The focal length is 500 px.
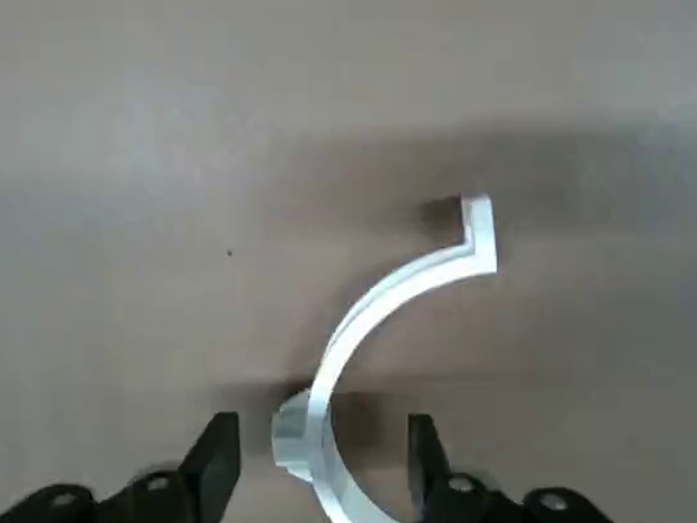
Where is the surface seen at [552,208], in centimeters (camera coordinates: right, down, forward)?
(6.3, -1.6, 15.3)

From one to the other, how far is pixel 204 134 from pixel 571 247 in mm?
120

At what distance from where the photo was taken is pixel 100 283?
0.17 m

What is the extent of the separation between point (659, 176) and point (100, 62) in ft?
0.57

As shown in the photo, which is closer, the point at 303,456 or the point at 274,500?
the point at 303,456

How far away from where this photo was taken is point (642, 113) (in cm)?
14.6

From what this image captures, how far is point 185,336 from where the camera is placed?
169 mm

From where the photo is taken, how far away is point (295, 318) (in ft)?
0.54

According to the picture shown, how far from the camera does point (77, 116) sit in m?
0.16

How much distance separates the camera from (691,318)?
15.6 cm

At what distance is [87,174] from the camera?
0.530 feet

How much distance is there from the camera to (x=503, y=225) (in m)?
0.15

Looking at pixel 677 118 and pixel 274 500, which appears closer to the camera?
pixel 677 118

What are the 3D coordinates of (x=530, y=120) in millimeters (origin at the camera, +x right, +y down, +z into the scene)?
(54, -42, 149)

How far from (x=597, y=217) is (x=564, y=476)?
3.49 inches

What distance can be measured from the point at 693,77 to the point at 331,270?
12.1cm

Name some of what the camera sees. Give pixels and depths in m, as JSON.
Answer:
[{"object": "small PVC pipe clamp", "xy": [381, 312], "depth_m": 0.136}]
